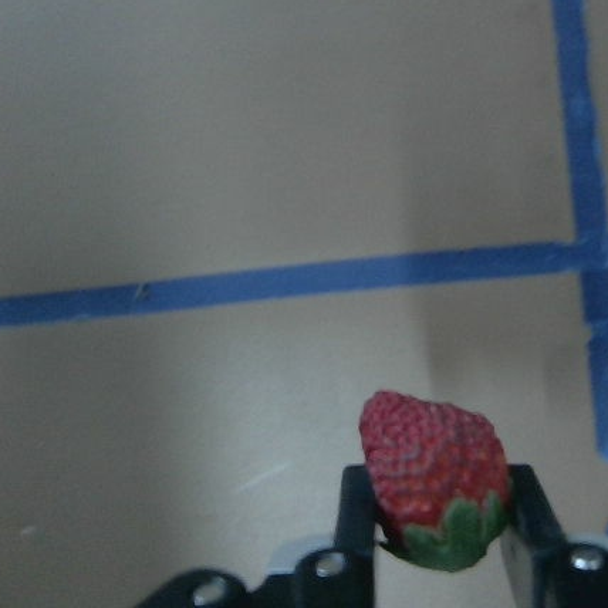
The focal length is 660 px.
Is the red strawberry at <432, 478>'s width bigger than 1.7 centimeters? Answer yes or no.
Yes
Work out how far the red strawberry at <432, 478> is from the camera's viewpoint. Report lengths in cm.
From the viewpoint of this photo, the red strawberry at <432, 478> is 13.6 centimeters away.
